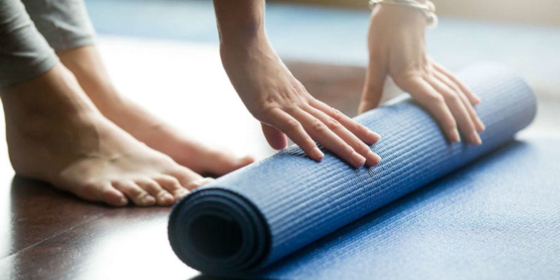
Prompt: How far back from the lens is the rolled yoga mat at <330, 185>?
a: 1.52 m b: 0.74 m c: 3.11 m d: 0.36 m
Response: a

